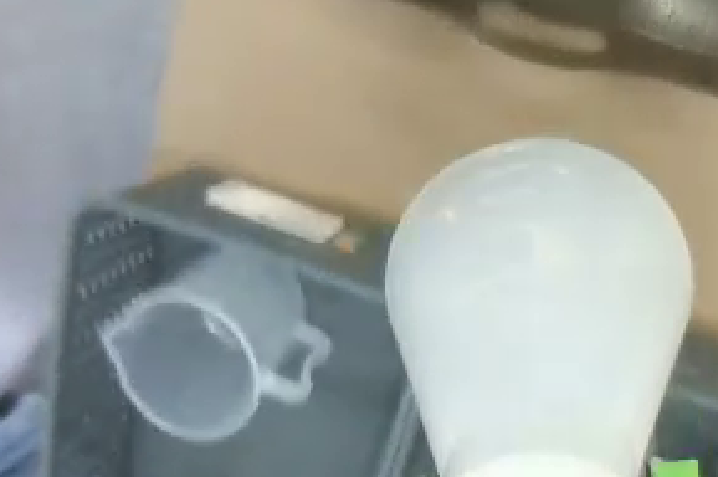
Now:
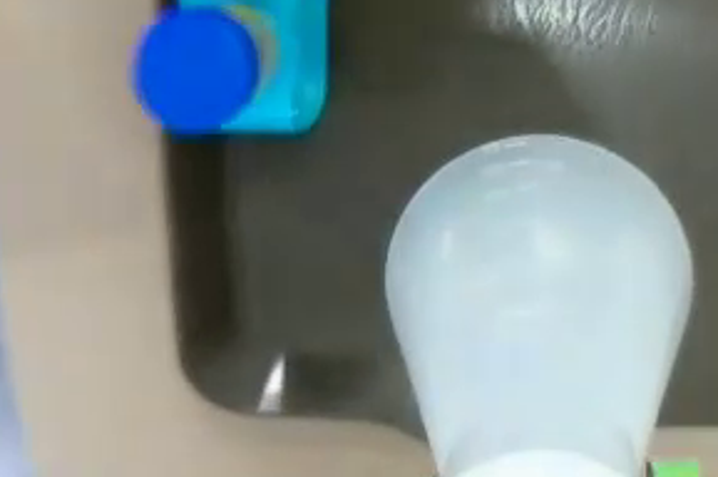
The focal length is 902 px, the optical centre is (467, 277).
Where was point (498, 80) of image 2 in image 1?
out of view
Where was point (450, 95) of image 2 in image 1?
out of view
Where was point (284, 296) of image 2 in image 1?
out of view
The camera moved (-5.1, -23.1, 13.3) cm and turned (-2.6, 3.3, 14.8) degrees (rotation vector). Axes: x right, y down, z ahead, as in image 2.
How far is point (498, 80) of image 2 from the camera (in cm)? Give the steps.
In image 1: out of view, so can't triangulate
Depth ~ 34.8 cm
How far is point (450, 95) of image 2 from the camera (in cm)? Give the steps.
In image 1: out of view, so can't triangulate
Depth ~ 35.0 cm
